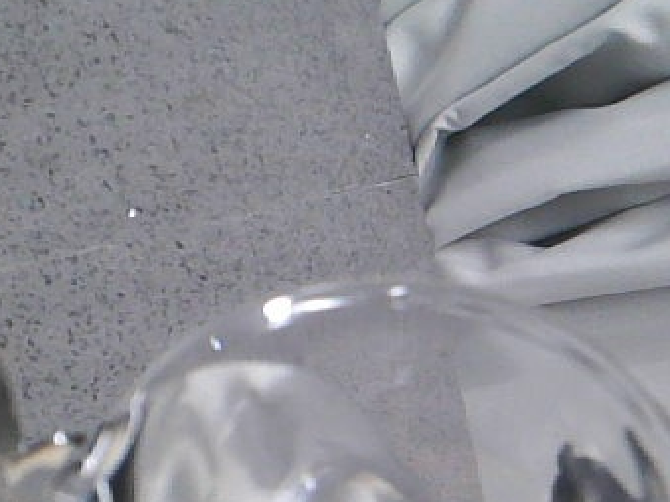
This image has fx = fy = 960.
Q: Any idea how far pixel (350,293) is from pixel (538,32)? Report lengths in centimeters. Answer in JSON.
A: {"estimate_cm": 38.8}
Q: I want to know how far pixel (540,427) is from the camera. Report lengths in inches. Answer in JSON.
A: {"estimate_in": 4.5}
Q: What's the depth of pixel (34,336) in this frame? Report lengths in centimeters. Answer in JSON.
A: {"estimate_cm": 30.0}
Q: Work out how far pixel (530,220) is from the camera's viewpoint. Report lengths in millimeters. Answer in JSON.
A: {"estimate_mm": 517}
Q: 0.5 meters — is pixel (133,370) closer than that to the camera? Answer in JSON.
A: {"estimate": true}
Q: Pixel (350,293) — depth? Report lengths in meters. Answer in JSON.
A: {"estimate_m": 0.122}
